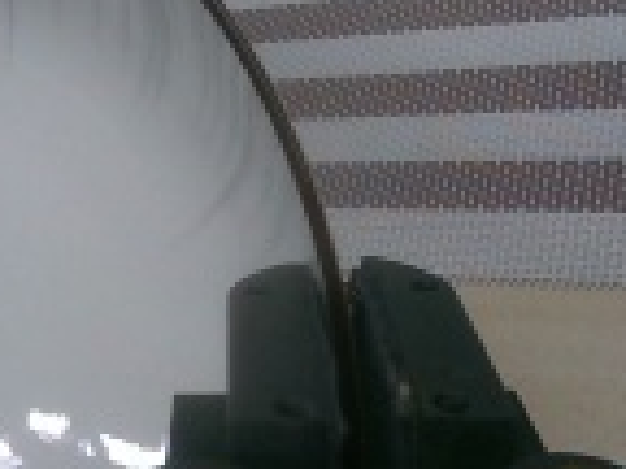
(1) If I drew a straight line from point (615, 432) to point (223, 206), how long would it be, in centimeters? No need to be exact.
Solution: approximately 7cm
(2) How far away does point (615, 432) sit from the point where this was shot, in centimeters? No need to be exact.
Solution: approximately 16cm
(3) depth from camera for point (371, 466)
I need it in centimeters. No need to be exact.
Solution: approximately 9cm
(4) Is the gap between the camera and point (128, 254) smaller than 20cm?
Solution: yes
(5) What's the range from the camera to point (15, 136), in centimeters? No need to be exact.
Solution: approximately 16cm
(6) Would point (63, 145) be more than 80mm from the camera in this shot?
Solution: yes
